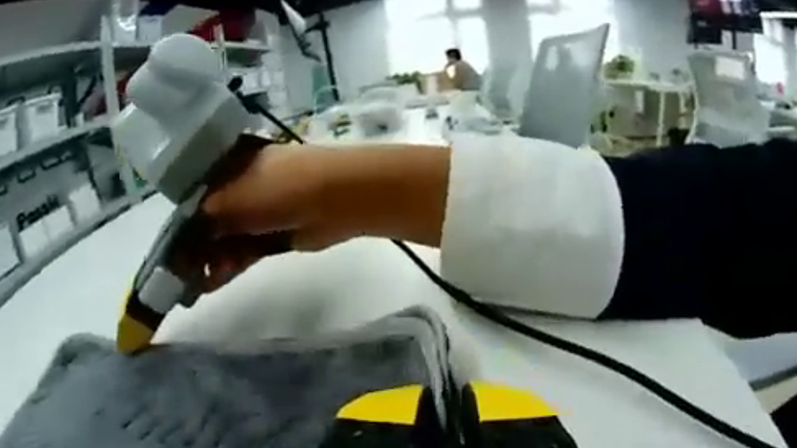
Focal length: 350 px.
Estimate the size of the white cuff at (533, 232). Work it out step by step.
Real span ~ 9.0 cm
Edge pixels: (525, 307), (544, 141)
Span in the image = sqrt((544 - 525)**2 + (307 - 141)**2) = 167 px
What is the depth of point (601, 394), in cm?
12.5
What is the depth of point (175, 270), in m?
0.147
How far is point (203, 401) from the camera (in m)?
0.139
